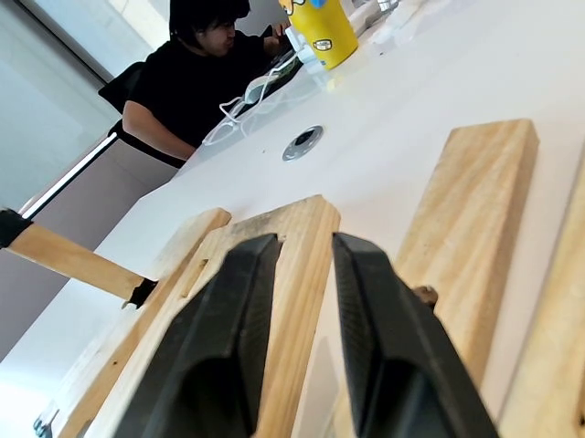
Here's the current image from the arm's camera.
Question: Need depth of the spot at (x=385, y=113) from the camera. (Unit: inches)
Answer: The depth is 9.8 in.

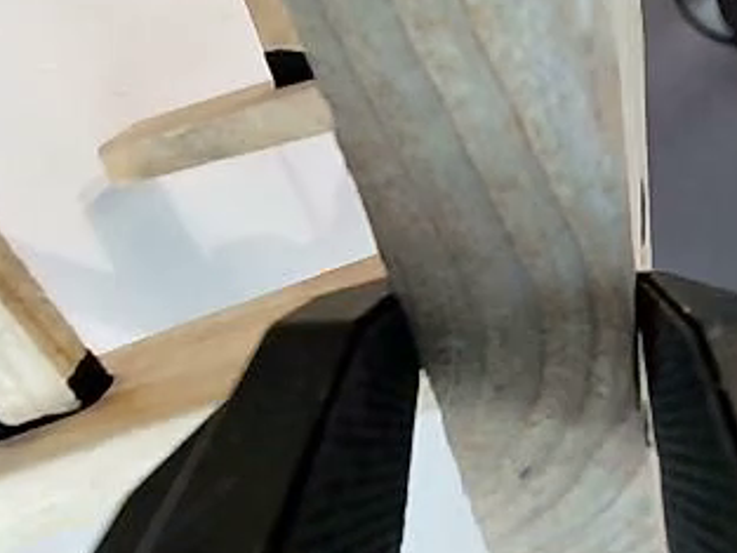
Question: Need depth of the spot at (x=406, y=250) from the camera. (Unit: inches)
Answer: The depth is 3.2 in.

